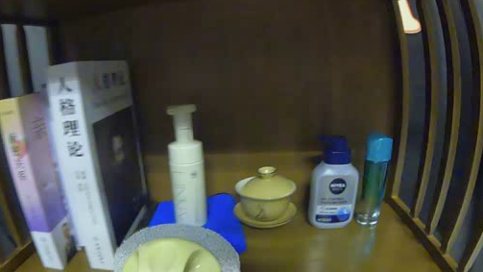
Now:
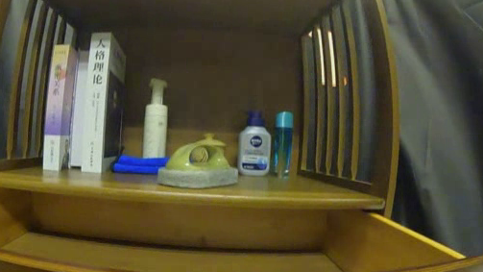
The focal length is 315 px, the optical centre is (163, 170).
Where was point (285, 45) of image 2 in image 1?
[369, 9]
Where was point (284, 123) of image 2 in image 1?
[379, 155]
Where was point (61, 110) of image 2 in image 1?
[39, 197]
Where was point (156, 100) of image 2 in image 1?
[181, 136]
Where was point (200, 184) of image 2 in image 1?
out of view
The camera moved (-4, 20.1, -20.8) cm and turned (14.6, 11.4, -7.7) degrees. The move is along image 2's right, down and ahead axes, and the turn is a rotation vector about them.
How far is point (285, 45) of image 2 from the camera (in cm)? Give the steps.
Same point in image 1: (369, 9)
Lens distortion: too large to triangulate
Depth by eye ≈ 63.6 cm
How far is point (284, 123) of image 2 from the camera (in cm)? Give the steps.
Same point in image 1: (379, 155)
Lens distortion: too large to triangulate
Depth by eye ≈ 56.3 cm
